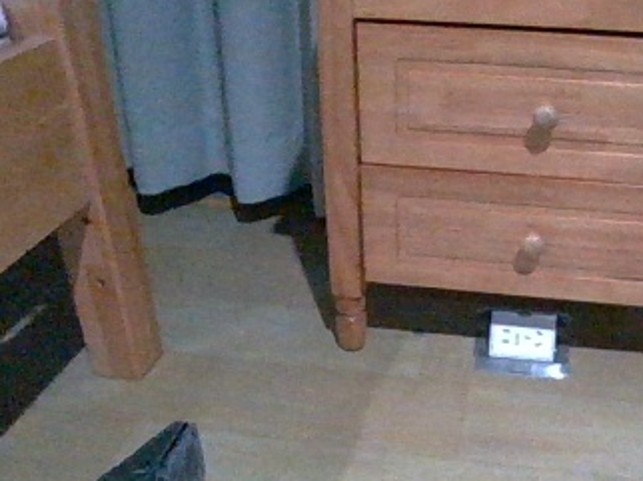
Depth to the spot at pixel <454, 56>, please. 76.6 centimeters
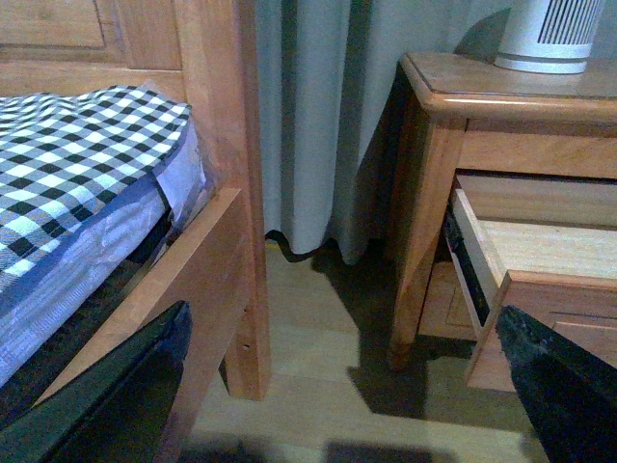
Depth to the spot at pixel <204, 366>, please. 36.4 centimeters
